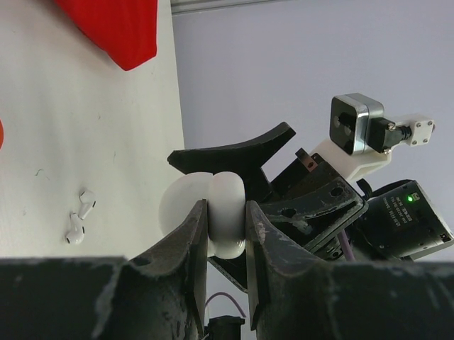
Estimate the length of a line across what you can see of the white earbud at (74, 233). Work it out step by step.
Physical size: about 2.8 cm
Opposite edges: (73, 243), (78, 217)
Size in pixels = sqrt((78 - 73)^2 + (243 - 217)^2) = 26 px
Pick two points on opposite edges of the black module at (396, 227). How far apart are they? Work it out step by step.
Physical size: about 5.7 cm
Opposite edges: (368, 242), (433, 209)
Size in pixels = sqrt((433 - 368)^2 + (242 - 209)^2) = 73 px
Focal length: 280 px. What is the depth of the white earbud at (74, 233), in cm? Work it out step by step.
Distance from the camera = focal length * physical size / size in pixels = 280 * 2.8 / 26 = 30.2 cm
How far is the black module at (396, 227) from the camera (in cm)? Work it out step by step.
Distance from the camera = focal length * physical size / size in pixels = 280 * 5.7 / 73 = 21.9 cm
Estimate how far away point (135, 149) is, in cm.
45.4
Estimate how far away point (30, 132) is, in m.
0.24
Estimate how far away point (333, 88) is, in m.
0.75
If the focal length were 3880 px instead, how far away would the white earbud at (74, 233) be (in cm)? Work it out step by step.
Distance from the camera = focal length * physical size / size in pixels = 3880 * 2.8 / 26 = 417.8 cm
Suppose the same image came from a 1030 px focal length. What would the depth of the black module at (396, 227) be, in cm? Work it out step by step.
Distance from the camera = focal length * physical size / size in pixels = 1030 * 5.7 / 73 = 80.4 cm
